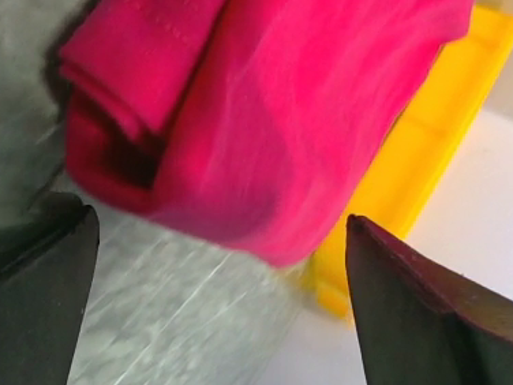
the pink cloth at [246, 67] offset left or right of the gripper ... Right by 0.7cm
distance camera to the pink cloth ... 11.8cm
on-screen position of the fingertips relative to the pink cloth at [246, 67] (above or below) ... Below
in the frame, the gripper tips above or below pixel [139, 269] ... Above
